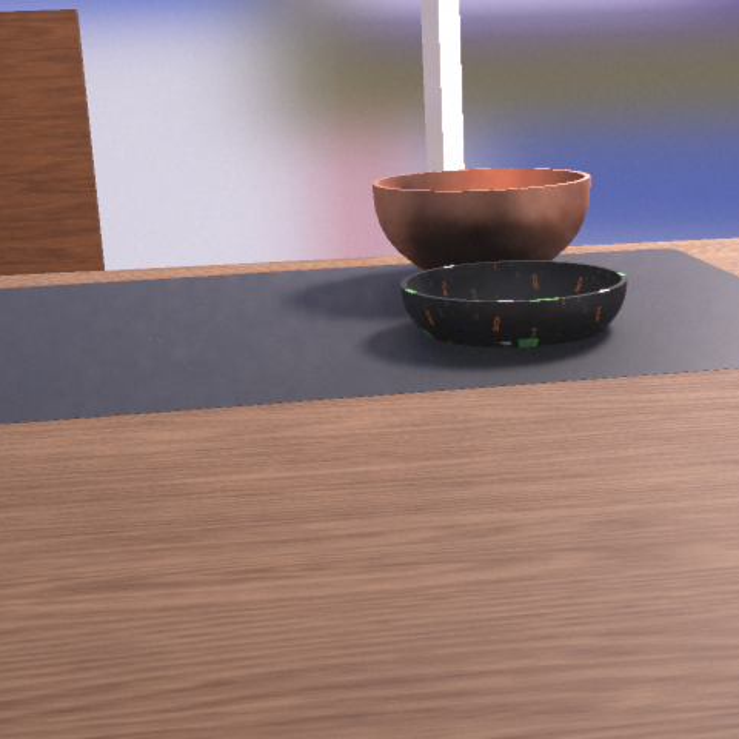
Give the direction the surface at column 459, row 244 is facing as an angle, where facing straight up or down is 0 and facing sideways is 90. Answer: 62°
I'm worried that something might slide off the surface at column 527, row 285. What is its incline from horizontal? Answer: 66°
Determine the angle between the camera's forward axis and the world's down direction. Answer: 76°
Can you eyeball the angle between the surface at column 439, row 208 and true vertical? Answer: 4°
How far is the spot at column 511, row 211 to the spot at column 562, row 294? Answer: 3 inches
